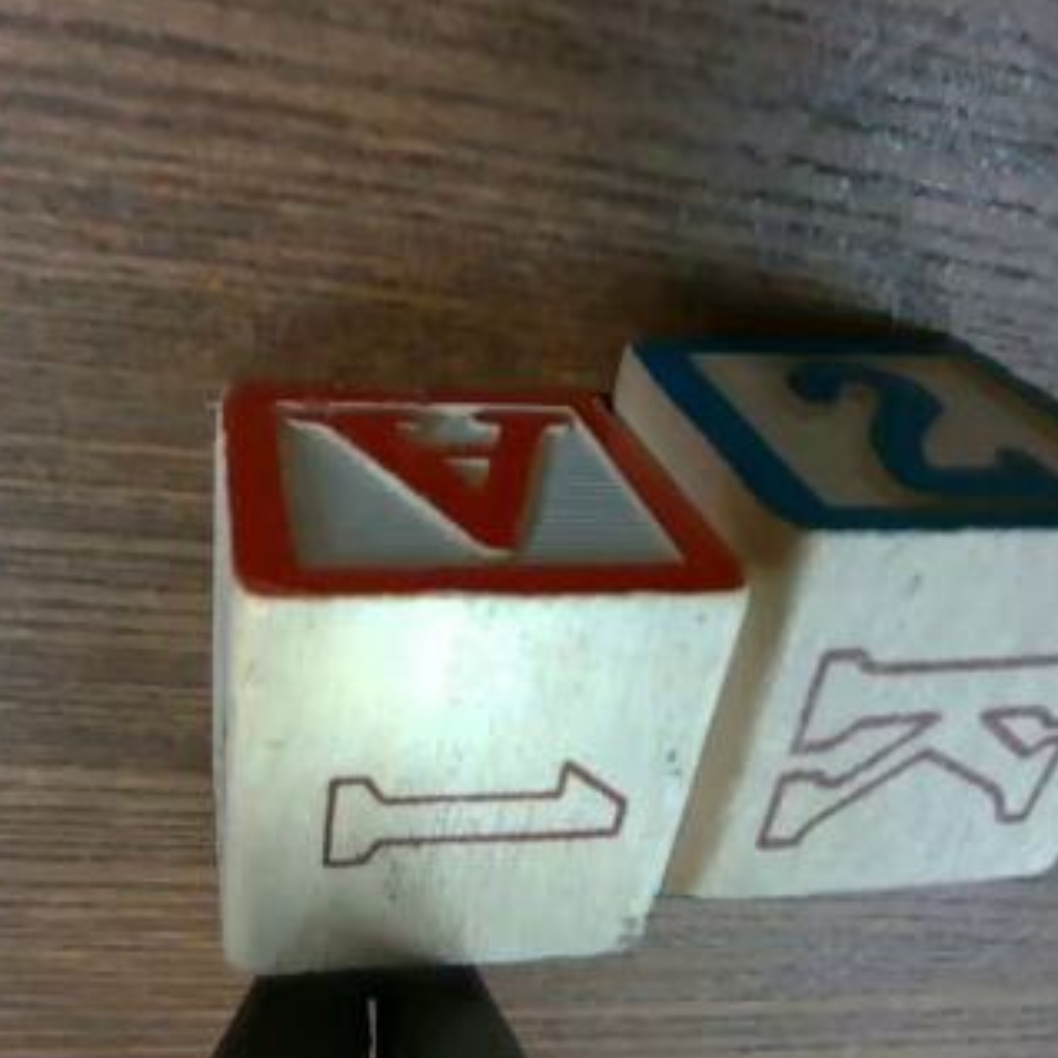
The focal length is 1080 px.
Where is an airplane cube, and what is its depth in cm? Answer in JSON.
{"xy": [986, 557], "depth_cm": 6.2}
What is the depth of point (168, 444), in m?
0.083
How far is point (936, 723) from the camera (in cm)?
6.8
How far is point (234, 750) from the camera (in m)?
0.062
